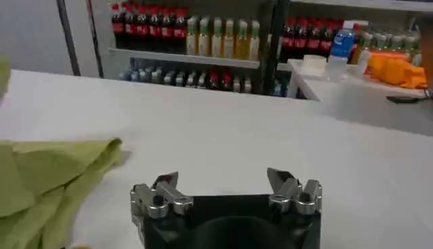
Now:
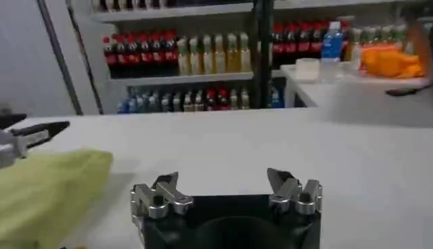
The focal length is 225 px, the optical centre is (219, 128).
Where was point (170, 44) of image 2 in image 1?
[180, 21]
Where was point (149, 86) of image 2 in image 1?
[153, 61]
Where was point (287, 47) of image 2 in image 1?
[297, 41]
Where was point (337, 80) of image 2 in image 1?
[342, 80]
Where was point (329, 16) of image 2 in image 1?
[342, 17]
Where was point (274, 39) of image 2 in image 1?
[285, 32]
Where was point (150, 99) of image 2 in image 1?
[153, 74]
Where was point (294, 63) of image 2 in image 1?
[302, 58]
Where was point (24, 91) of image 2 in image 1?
[23, 48]
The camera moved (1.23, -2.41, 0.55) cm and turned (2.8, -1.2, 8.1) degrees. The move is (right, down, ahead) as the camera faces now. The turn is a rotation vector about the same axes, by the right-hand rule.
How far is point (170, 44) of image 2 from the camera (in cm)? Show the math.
Match in image 1: (180, 21)
Lens distortion: small
Without the rotation = (180, 21) rotated by (-2.8, 1.2, -8.1) degrees = (172, 41)
Disparity in y = 41 - 44 = -3 px, too small to triangulate
Estimated depth ≈ 127.8 cm
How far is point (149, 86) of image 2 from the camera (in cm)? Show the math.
Match in image 1: (153, 61)
Lens distortion: small
Without the rotation = (153, 61) rotated by (-2.8, 1.2, -8.1) degrees = (151, 83)
Disparity in y = 83 - 86 = -3 px, too small to triangulate
Estimated depth ≈ 155.9 cm
